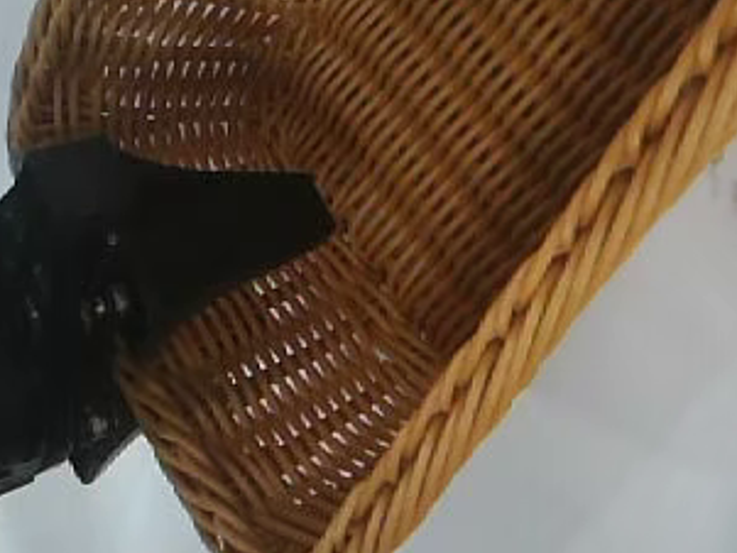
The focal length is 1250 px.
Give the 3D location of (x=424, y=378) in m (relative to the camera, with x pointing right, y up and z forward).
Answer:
(0.016, -0.028, 0.351)

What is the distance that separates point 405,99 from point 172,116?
72 millimetres

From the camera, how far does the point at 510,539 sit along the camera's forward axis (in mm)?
357

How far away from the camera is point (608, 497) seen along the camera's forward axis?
0.331 m

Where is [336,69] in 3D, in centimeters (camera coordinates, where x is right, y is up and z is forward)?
(-1.0, 6.4, 38.2)

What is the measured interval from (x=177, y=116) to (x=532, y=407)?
13.8 cm

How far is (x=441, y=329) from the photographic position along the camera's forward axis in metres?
0.363

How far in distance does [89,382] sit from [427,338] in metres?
0.096

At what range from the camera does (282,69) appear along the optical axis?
0.391m

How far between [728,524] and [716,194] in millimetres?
80

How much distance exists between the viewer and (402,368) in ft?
1.167

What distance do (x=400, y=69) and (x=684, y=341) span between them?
0.118 metres

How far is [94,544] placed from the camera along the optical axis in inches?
20.43

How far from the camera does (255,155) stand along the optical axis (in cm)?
39.5

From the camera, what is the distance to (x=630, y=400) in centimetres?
32.3

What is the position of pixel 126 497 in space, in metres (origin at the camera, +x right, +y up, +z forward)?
(-0.093, -0.085, 0.501)

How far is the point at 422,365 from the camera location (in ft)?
1.169
